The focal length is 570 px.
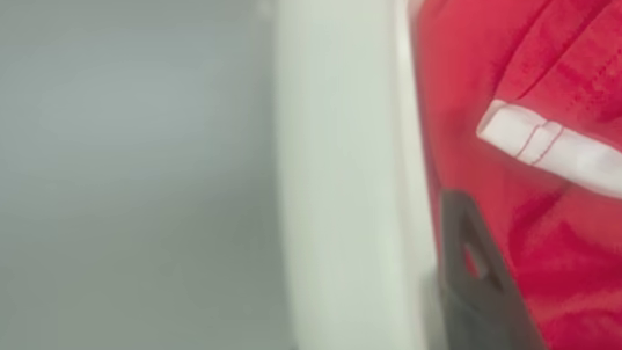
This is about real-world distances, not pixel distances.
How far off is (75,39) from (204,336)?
0.12 meters

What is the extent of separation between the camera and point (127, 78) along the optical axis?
215 mm

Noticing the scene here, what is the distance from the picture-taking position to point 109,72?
8.45 inches

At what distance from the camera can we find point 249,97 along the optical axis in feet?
0.71

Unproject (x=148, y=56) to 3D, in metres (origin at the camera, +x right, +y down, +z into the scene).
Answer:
(-0.056, -0.042, 0.214)

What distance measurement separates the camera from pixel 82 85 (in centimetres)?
21.5

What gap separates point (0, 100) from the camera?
0.709 ft

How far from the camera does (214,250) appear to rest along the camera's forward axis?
8.81 inches

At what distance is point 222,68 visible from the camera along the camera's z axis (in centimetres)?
21.5

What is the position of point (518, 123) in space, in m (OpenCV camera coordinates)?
(0.059, -0.015, 0.157)

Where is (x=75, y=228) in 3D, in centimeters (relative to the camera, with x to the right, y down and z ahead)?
(-8.2, 1.9, 22.2)

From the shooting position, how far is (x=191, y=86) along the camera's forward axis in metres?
0.21

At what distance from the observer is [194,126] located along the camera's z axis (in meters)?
0.22

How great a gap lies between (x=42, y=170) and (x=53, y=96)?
0.03m
